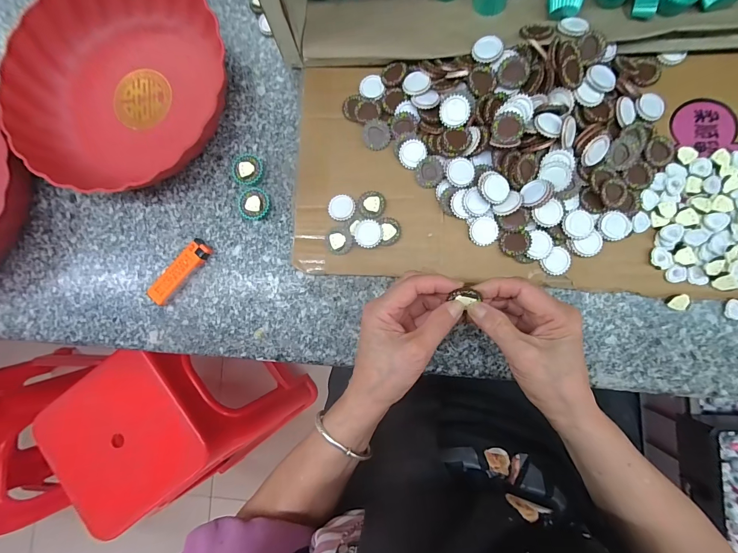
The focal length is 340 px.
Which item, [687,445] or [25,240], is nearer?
[25,240]

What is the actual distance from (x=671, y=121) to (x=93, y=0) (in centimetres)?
61.6

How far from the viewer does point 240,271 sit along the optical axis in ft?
1.199

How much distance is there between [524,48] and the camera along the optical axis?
0.312m

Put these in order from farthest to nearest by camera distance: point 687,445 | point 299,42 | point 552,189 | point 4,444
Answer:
point 4,444
point 687,445
point 299,42
point 552,189

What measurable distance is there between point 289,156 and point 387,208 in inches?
4.94

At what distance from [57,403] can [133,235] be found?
1.721 ft

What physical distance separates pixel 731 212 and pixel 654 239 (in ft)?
0.199

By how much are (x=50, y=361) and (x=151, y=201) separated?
1060 millimetres

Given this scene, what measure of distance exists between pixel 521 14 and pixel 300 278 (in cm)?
34.4

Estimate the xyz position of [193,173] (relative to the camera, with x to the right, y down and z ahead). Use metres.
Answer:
(-0.197, -0.115, 0.377)

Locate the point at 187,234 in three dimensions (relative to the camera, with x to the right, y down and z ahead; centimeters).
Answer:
(-20.1, -4.6, 37.3)

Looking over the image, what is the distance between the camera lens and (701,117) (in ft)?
1.069

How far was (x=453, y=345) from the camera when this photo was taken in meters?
0.337

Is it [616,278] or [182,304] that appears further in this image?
[182,304]

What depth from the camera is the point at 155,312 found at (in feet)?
1.218

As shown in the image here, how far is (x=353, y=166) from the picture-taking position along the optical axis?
35.3 centimetres

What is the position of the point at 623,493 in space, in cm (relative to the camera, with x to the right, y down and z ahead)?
(19.3, 16.5, 25.6)

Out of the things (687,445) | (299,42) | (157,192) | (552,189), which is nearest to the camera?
(552,189)

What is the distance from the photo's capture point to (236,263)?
0.365m

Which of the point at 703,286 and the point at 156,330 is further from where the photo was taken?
the point at 156,330

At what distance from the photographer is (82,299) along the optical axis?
1.242 ft

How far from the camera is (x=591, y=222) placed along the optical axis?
31.5 cm
